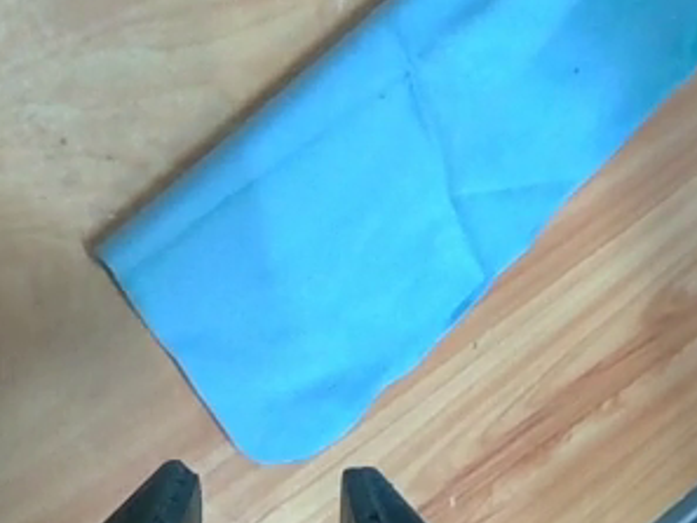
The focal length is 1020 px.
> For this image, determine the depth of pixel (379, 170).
189 millimeters.
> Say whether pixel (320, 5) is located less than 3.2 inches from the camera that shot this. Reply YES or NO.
NO.
